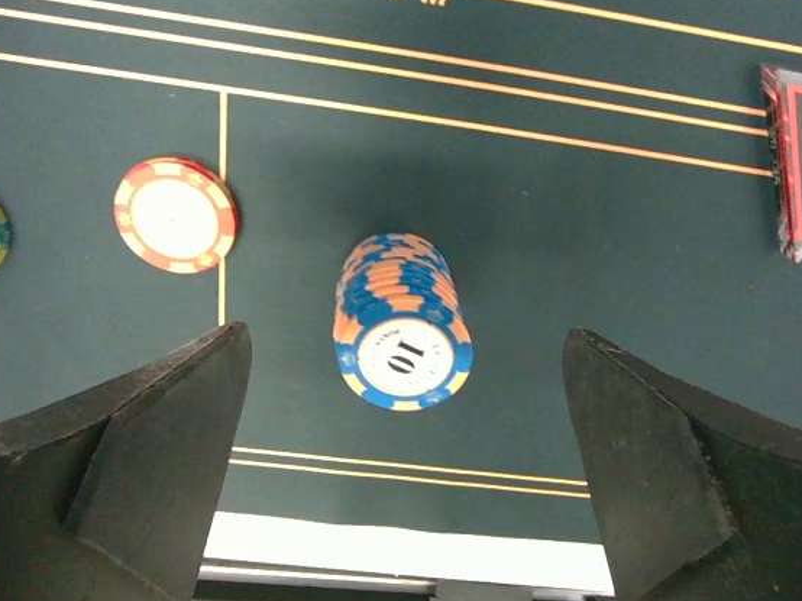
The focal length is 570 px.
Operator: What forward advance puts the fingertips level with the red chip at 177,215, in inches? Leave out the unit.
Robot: 2.1
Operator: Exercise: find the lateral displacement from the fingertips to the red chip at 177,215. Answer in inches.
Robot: left: 3.1
